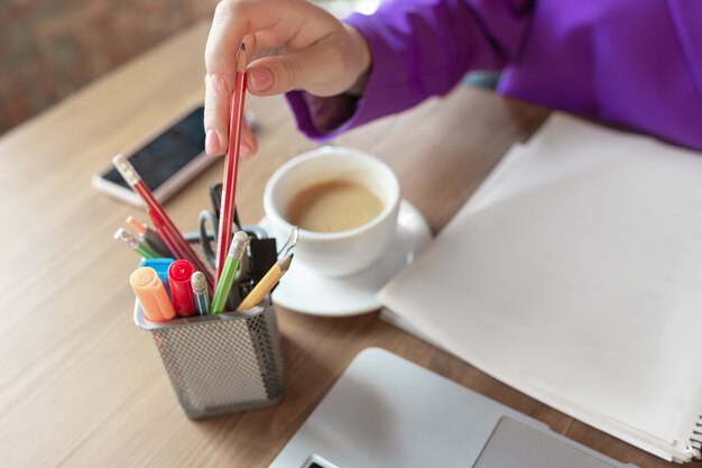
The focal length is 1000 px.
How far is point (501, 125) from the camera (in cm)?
83.5
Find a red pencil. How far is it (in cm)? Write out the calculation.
Position in the image: (232, 163)
Edge pixels: (219, 277), (243, 46)
Size in pixels = √((243 − 219)² + (277 − 46)²) = 232 px
Actual size ≈ 13.6 cm
Depth = focal length × actual size ÷ size in pixels = 1000 × 13.6 ÷ 232 = 58.6 cm
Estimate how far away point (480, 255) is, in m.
0.71
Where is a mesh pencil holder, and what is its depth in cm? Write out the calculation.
Position in the image: (221, 359)
Edge pixels: (137, 326), (282, 370)
Size in pixels = √((282 − 137)² + (370 − 326)²) = 152 px
Actual size ≈ 9.1 cm
Depth = focal length × actual size ÷ size in pixels = 1000 × 9.1 ÷ 152 = 59.9 cm
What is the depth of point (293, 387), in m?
0.64
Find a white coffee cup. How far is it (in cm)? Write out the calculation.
Position in the image: (342, 241)
Edge pixels: (287, 162), (380, 255)
Size in pixels = √((380 − 287)² + (255 − 162)²) = 132 px
Actual size ≈ 8.9 cm
Depth = focal length × actual size ÷ size in pixels = 1000 × 8.9 ÷ 132 = 67.4 cm
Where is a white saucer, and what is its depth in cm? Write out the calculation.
Position in the image: (354, 285)
Edge pixels: (287, 308), (431, 234)
Size in pixels = √((431 − 287)² + (308 − 234)²) = 162 px
Actual size ≈ 11.1 cm
Depth = focal length × actual size ÷ size in pixels = 1000 × 11.1 ÷ 162 = 68.5 cm
